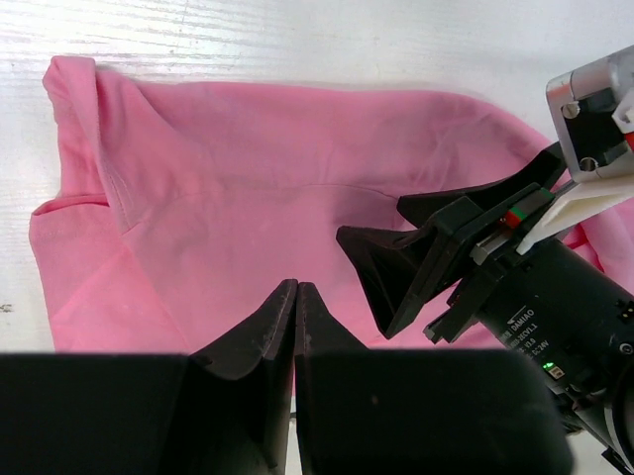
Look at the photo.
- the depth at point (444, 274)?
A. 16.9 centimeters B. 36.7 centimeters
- A. 16.9 centimeters
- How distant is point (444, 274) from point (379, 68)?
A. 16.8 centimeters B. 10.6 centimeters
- A. 16.8 centimeters
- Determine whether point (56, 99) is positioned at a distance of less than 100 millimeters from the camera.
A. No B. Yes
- A. No
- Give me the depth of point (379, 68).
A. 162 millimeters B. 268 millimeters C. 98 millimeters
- B. 268 millimeters
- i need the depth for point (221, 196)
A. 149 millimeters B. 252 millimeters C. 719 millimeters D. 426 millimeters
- B. 252 millimeters
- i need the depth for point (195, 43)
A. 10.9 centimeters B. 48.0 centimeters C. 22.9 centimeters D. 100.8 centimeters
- C. 22.9 centimeters
